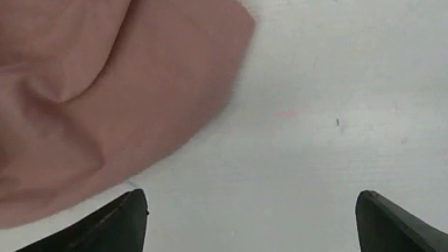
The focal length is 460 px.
- What is the Euclidean distance from the gripper fingertips to the pink cloth at pixel column 55, row 47 in cm? Round it. Spell it out.
- Eighteen centimetres.
